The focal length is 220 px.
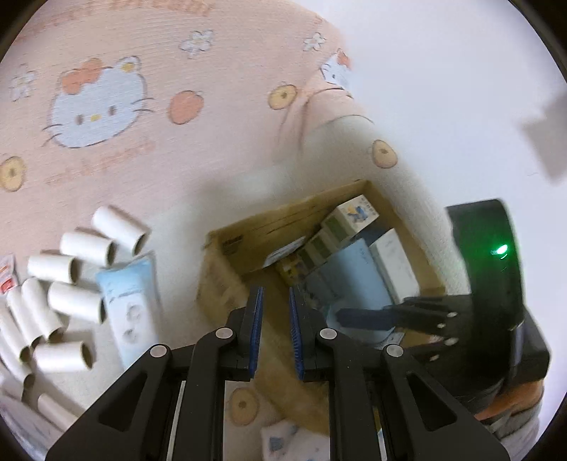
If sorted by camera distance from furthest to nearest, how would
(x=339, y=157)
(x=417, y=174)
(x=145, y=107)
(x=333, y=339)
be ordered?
(x=339, y=157) > (x=417, y=174) > (x=145, y=107) > (x=333, y=339)

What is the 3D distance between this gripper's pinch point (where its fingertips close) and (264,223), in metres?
0.095

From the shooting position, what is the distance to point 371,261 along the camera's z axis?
29.4 centimetres

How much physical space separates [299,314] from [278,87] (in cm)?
45.7

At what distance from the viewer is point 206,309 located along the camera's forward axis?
0.930ft

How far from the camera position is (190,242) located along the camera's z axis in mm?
356

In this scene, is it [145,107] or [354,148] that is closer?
[145,107]

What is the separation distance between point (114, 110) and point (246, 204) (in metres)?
0.318

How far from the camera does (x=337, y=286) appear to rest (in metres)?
0.306

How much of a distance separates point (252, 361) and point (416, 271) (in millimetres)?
344

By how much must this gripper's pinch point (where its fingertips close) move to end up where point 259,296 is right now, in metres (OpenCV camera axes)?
(-0.009, -0.002, -0.021)

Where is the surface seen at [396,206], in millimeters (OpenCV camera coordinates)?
(197, -43, 323)

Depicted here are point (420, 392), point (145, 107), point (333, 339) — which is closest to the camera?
point (420, 392)

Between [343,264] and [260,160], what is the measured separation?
310 mm

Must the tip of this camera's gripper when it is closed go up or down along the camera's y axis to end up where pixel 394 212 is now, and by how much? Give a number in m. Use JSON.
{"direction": "up", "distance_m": 0.068}

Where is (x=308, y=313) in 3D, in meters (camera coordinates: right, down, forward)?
(0.014, 0.037, 0.096)

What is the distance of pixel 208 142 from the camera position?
38.5 centimetres

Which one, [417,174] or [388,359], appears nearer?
[388,359]

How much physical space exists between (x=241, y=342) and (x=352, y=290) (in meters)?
0.241

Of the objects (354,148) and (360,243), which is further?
(354,148)

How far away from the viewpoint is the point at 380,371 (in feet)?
0.203

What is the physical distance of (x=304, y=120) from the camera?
1.353 feet

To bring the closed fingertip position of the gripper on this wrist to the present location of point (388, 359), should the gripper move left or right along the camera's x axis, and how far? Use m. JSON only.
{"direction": "right", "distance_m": 0.040}

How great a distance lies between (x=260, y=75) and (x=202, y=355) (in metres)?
0.457

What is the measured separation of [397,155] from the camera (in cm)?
33.3

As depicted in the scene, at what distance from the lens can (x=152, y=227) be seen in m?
0.337

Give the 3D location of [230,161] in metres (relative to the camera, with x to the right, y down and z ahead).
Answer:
(-0.100, -0.150, 0.436)
